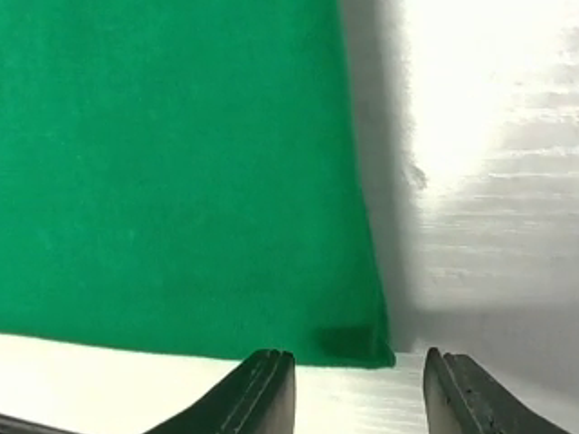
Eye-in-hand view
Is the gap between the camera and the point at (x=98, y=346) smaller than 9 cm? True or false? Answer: false
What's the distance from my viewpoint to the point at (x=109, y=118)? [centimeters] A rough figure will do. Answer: about 17 cm
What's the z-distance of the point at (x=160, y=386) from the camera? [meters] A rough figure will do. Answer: about 0.21 m
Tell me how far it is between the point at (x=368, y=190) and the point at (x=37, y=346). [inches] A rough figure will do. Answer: about 6 in
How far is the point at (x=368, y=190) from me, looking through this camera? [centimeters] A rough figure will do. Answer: about 15 cm
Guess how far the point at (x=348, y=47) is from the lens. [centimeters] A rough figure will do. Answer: about 14 cm
